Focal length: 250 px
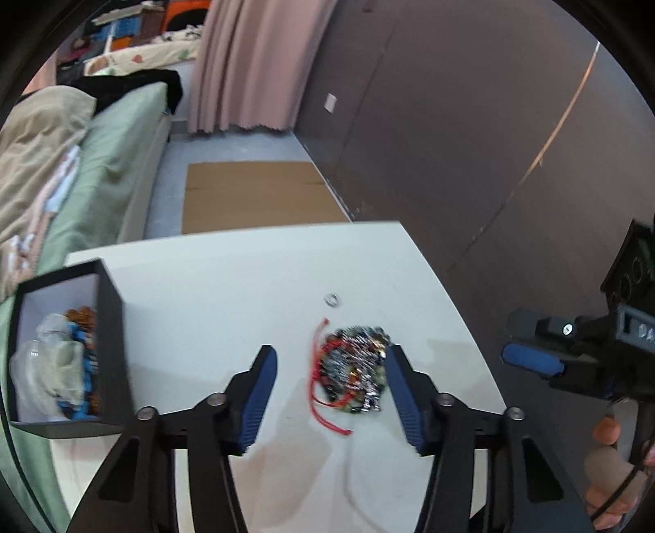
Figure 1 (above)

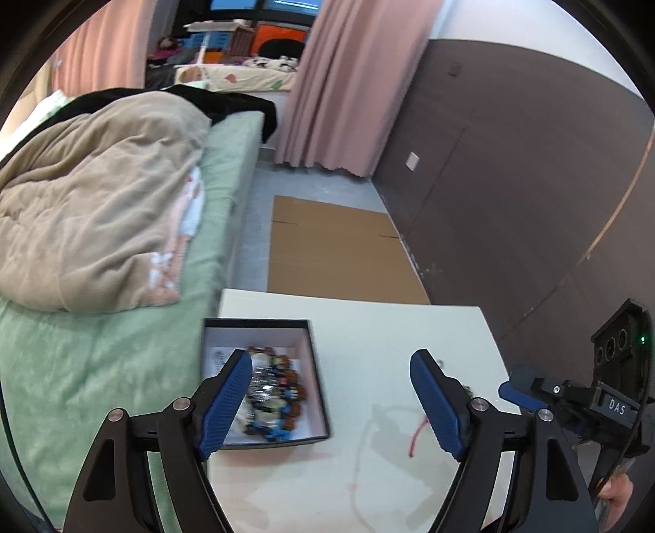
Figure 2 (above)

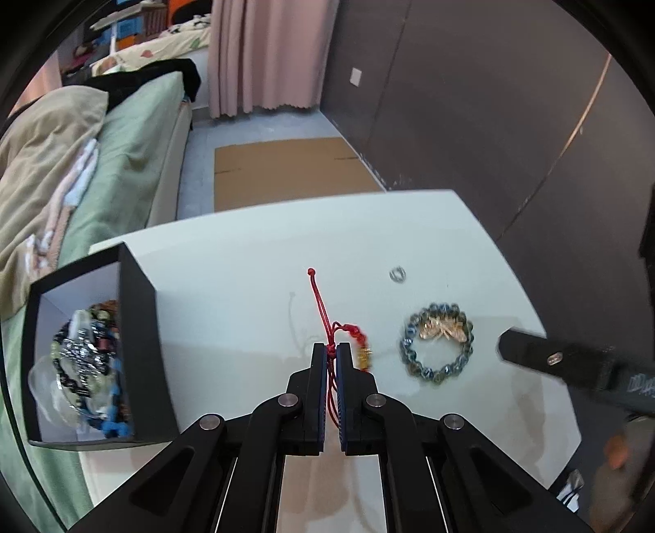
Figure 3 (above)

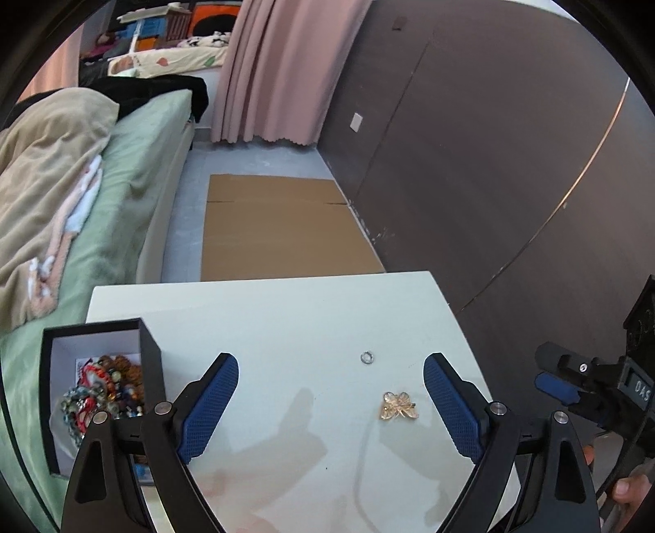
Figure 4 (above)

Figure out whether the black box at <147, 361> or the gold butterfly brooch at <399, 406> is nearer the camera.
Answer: The black box
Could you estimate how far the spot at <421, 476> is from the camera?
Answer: ~17.9 centimetres
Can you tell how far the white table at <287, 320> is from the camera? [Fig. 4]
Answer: ~24.6 centimetres
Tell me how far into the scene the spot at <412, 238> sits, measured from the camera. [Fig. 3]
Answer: ~23.3 centimetres
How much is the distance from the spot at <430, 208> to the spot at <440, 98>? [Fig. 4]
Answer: ~40.1 centimetres
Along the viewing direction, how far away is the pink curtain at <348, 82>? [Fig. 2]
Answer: ~110.9 centimetres
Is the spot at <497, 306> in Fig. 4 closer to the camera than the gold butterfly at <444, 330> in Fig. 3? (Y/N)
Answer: N
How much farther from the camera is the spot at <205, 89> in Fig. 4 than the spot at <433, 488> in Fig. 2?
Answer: 58.4 centimetres
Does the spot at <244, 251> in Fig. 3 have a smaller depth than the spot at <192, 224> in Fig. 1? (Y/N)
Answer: Y
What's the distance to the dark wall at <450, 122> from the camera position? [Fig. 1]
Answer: ~54.3 centimetres
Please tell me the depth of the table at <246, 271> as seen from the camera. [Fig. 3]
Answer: ~18.8 centimetres
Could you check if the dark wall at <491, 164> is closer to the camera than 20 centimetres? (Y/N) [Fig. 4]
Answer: N
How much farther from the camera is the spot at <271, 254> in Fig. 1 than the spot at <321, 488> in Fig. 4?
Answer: 9.5 centimetres
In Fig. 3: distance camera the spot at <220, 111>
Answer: ~111.2 centimetres
